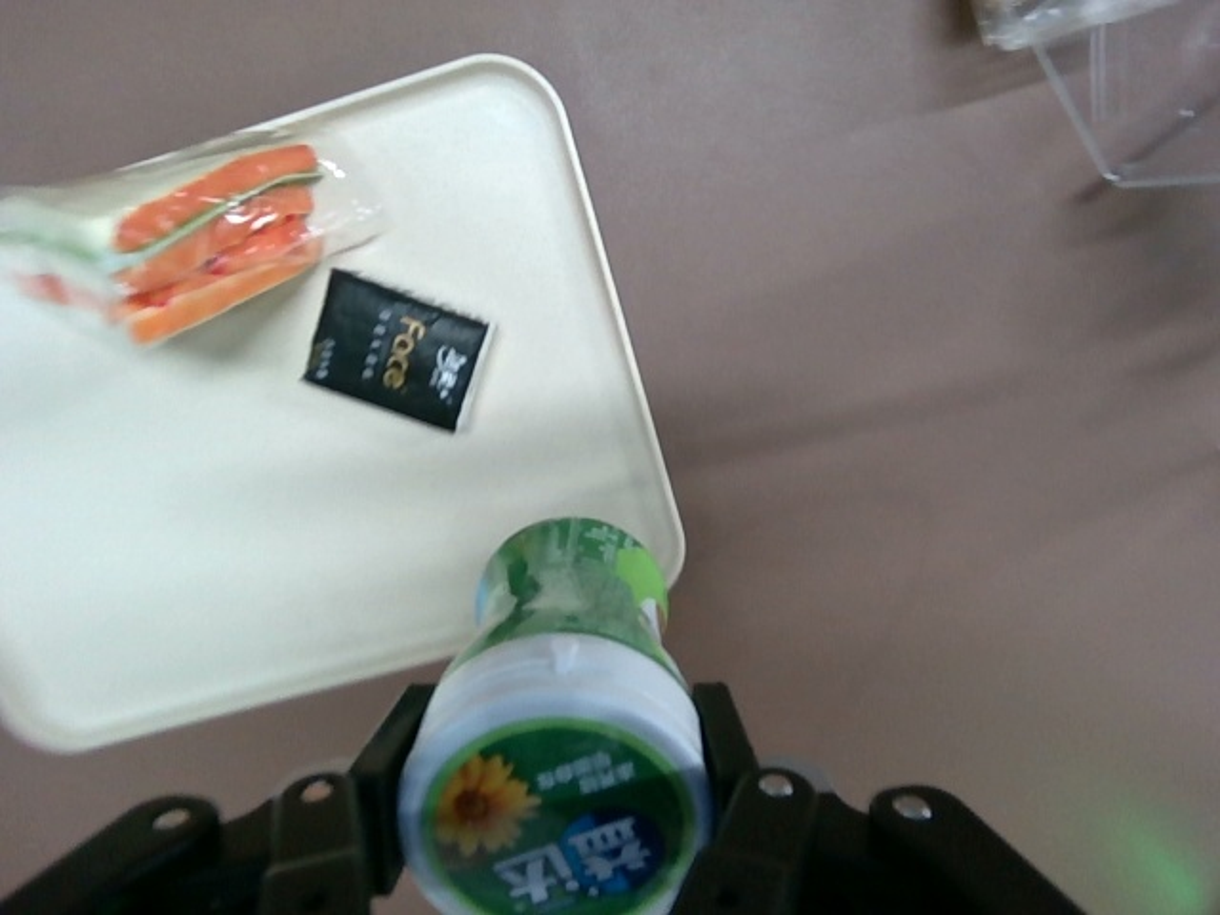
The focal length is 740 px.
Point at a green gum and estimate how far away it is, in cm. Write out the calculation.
Location: (569, 668)
Opposite edges: (424, 716), (698, 716)
Size in pixels = 698 - 424 = 274 px
Actual size: about 4.6 cm
Distance from the camera = focal length * actual size / size in pixels = 740 * 4.6 / 274 = 12.4 cm
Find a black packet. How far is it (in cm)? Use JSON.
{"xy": [397, 351], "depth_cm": 32.0}
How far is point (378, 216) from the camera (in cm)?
33.3
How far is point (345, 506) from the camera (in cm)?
37.0
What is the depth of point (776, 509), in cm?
37.5
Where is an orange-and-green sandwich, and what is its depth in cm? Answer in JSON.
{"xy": [201, 233], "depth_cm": 27.7}
